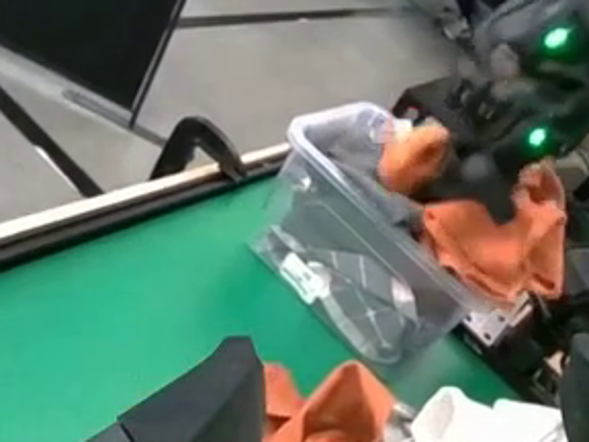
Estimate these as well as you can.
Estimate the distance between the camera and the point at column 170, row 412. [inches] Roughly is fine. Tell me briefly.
Approximately 3 inches.

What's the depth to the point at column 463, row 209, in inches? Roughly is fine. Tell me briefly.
Looks like 22 inches.

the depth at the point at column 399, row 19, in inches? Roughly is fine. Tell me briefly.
Estimated at 175 inches.

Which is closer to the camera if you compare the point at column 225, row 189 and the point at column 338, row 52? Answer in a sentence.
The point at column 225, row 189 is closest.

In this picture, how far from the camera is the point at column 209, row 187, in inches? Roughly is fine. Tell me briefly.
Around 29 inches.

